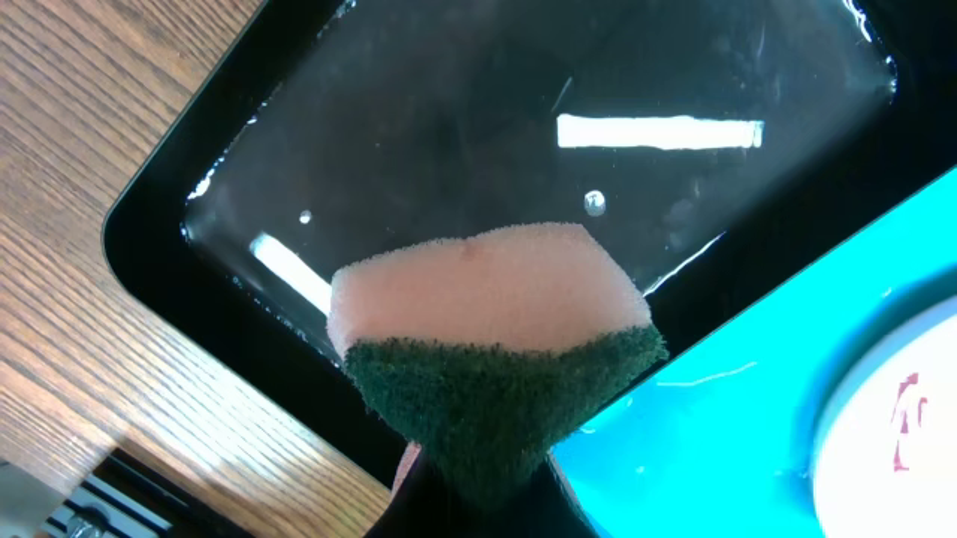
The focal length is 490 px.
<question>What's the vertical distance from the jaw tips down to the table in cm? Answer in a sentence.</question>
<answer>The tips are 12.6 centimetres up.</answer>
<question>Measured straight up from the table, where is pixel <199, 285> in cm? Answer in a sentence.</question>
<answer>It's 1.8 centimetres up.</answer>
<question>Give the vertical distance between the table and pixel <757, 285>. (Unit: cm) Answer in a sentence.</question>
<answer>It's 3.3 centimetres up.</answer>
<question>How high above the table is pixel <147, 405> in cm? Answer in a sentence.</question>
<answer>It's 0.0 centimetres up.</answer>
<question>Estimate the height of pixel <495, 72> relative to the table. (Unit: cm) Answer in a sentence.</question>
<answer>Its height is 0.0 centimetres.</answer>
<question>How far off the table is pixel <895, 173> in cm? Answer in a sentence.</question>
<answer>Its height is 2.6 centimetres.</answer>
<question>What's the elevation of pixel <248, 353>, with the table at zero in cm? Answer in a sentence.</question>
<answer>Its height is 3.0 centimetres.</answer>
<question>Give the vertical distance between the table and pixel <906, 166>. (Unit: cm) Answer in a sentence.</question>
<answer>Its height is 2.6 centimetres.</answer>
